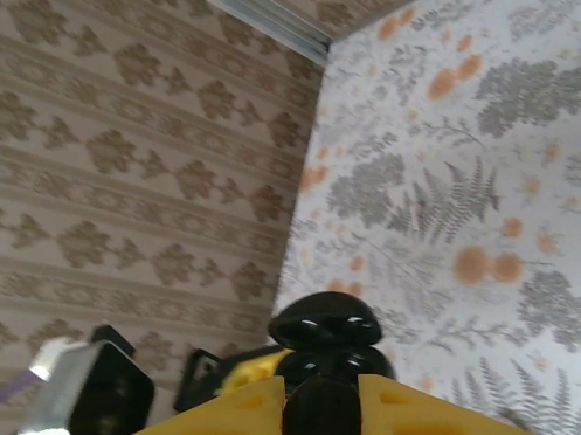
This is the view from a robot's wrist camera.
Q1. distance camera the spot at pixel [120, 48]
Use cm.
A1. 70.5cm

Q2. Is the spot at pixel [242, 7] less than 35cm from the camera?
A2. No

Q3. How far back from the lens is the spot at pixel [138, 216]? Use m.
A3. 0.712m

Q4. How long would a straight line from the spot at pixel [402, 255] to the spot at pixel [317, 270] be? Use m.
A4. 0.167m

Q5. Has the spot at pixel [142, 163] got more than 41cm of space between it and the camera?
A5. Yes

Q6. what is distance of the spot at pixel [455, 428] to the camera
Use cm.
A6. 6.8cm

